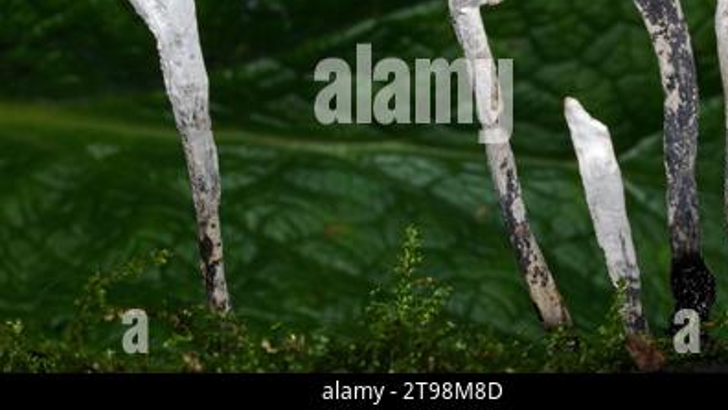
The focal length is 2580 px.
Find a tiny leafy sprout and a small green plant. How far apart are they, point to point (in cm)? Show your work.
Tiny leafy sprout: pixel (409, 291), depth ≈ 24.1 cm
Small green plant: pixel (407, 315), depth ≈ 23.8 cm
Gap in the image plane ≈ 0.2 cm
Depth gap = 24.1 - 23.8 = 0.3 cm
Distance = sqrt(gap in the image plane^2 + depth gap^2) = sqrt(0.2^2 + 0.3^2) = 0.4 cm
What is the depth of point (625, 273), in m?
0.242
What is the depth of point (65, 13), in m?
0.322
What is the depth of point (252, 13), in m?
0.320
